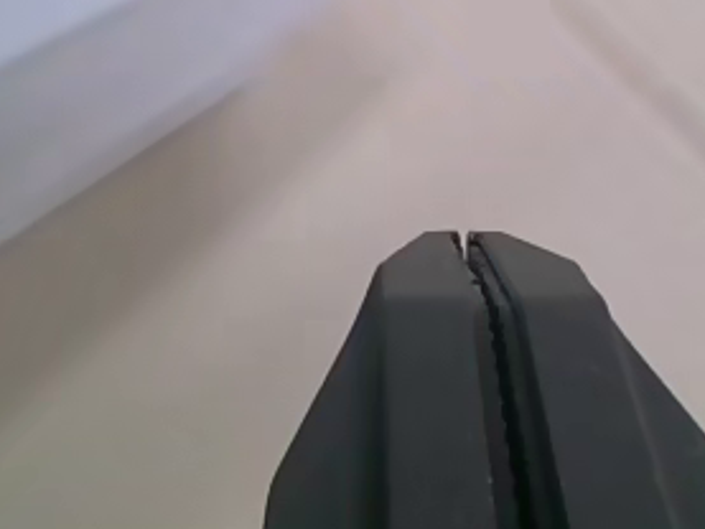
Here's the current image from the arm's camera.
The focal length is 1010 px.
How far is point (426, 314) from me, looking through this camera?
about 7.8 cm

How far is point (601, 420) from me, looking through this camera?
about 6.7 cm

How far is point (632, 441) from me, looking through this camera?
about 6.6 cm

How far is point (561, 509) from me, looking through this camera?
about 6.1 cm

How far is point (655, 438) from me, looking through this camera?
about 6.8 cm

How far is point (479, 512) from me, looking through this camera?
about 6.2 cm

